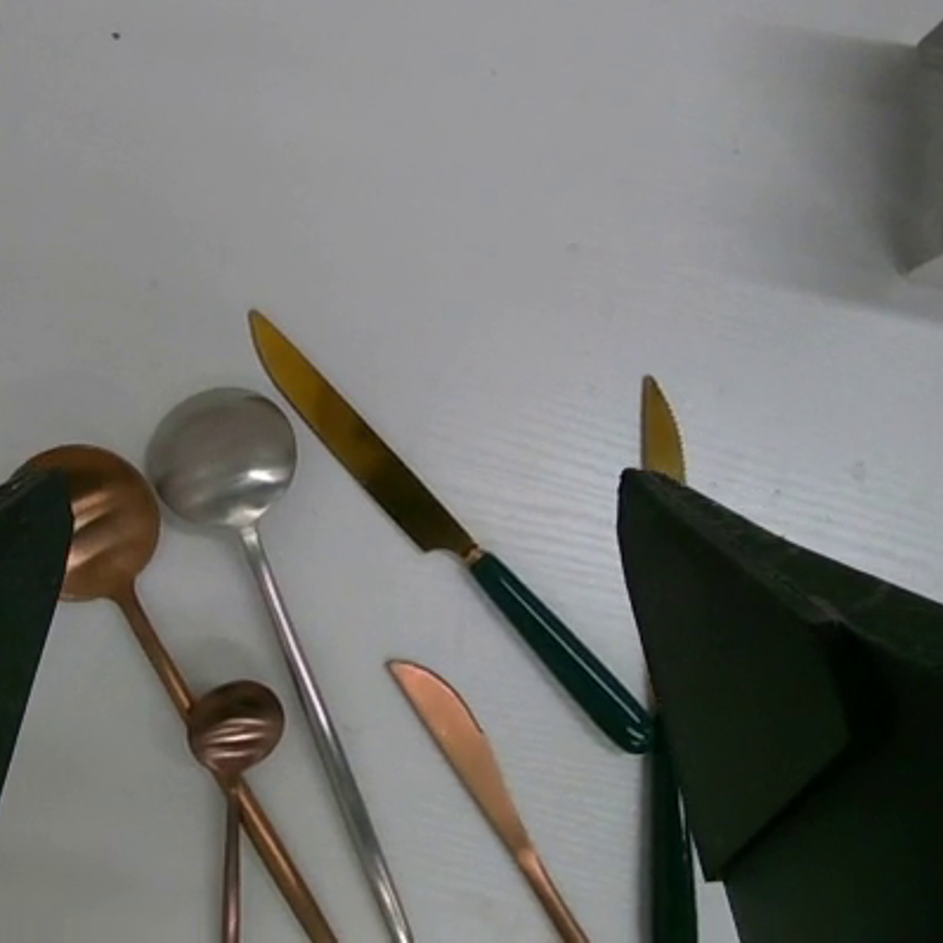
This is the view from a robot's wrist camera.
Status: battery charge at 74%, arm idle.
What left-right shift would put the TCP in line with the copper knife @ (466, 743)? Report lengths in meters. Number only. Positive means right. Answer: +0.036
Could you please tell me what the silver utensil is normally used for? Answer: Scooping, stirring or eating food
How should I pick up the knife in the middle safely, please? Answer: By its handle, avoiding the blade
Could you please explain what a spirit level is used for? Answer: A spirit level is used to check whether a surface is perfectly horizontal or vertical.
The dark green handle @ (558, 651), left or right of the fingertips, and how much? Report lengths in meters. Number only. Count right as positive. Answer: +0.067
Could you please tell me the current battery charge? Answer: The battery charge is 74%.
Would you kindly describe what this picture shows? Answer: Several metal spoons and knives in copper, silver and gold tones lie on a white surface, with dark gripper fingers at the sides.
